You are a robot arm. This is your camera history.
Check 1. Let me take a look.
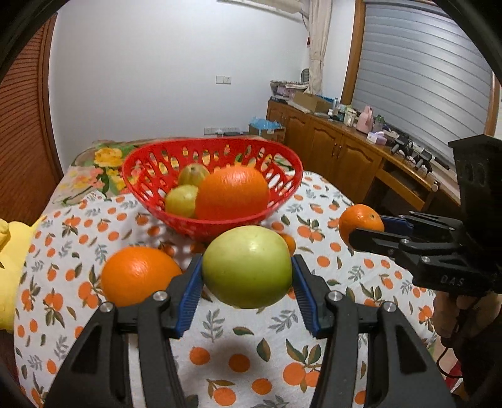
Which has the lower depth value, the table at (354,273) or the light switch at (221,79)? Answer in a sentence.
Of the table at (354,273) and the light switch at (221,79), the shallower in depth is the table.
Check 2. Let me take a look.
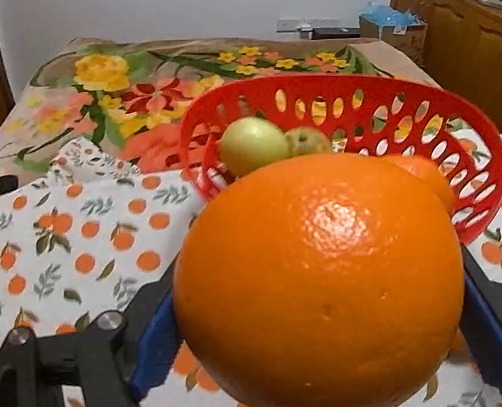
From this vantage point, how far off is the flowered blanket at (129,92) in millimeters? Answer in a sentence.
The flowered blanket at (129,92) appears at a camera distance of 1046mm.
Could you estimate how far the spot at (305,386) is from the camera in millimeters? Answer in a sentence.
The range from the camera to the spot at (305,386) is 66mm.
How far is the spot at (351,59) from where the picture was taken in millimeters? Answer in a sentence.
The camera sees the spot at (351,59) at a depth of 1193mm.
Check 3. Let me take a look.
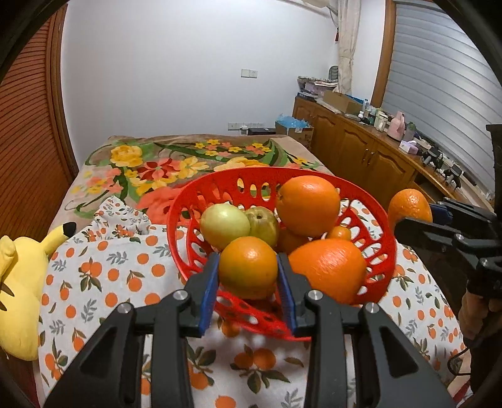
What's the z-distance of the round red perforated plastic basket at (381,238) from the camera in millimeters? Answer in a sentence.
From where the picture was taken, the round red perforated plastic basket at (381,238) is about 191mm away.
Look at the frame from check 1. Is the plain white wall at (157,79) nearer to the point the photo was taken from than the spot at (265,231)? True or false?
False.
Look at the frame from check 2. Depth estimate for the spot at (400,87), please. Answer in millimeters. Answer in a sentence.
In camera coordinates, the spot at (400,87) has a depth of 312mm.
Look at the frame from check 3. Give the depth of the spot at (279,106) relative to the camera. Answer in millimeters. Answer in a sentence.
The estimated depth of the spot at (279,106) from the camera is 1987mm.
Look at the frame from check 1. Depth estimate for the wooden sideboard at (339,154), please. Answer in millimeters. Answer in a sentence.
Relative to the camera, the wooden sideboard at (339,154) sits at a depth of 1369mm.
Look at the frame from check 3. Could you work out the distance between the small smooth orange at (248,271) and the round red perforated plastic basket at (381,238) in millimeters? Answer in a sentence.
Going straight from the small smooth orange at (248,271) to the round red perforated plastic basket at (381,238) covers 185mm.
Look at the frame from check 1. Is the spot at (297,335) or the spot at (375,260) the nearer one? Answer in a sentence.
Between the spot at (297,335) and the spot at (375,260), the lens is nearest to the spot at (297,335).
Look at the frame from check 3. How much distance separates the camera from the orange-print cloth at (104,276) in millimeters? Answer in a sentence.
From the look of it, the orange-print cloth at (104,276) is 201mm from the camera.
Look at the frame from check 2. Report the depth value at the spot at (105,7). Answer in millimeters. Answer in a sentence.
The estimated depth of the spot at (105,7) from the camera is 1711mm.
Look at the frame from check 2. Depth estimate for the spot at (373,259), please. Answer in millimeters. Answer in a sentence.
The spot at (373,259) sits 66mm from the camera.
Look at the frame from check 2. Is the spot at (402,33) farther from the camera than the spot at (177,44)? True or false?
True.
